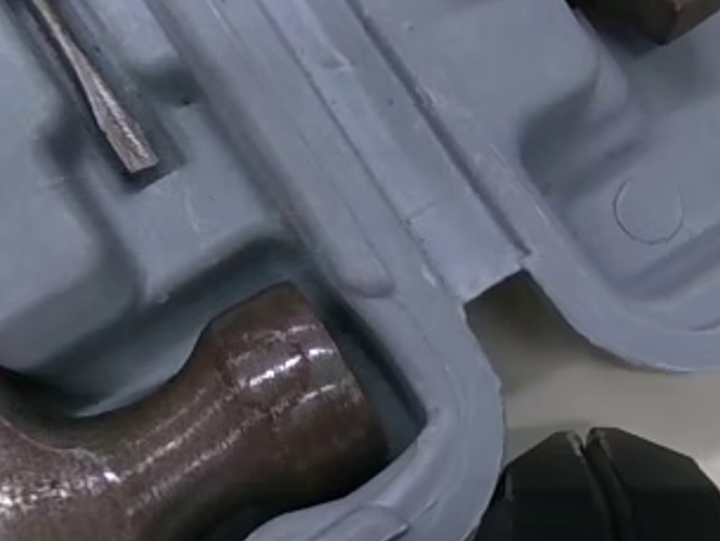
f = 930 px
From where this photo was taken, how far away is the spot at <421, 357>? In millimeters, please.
92

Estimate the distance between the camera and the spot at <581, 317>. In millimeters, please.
92

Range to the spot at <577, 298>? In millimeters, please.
93

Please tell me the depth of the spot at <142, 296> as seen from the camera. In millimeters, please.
98

